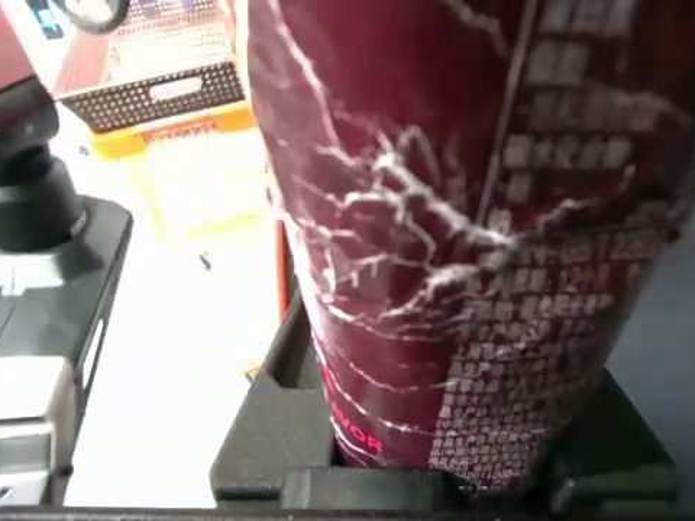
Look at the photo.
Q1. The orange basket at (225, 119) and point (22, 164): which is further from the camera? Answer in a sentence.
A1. Depth comparison of the orange basket at (225, 119) and point (22, 164): the farther is the orange basket at (225, 119).

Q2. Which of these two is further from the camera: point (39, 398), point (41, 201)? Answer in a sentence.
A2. Given point (39, 398) and point (41, 201), the farther one from the lens is point (41, 201).

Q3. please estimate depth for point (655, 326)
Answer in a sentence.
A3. The depth of point (655, 326) is 0.24 metres.

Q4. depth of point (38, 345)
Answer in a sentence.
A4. The camera sees point (38, 345) at a depth of 0.39 metres.

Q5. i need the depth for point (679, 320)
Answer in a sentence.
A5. The camera is separated from point (679, 320) by 0.24 metres.

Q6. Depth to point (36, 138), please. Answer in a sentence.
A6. The z-distance from the camera to point (36, 138) is 0.40 metres.

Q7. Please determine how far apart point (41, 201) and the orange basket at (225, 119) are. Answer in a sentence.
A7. The estimated distance from the orange basket at (225, 119) to point (41, 201) is 0.37 metres.

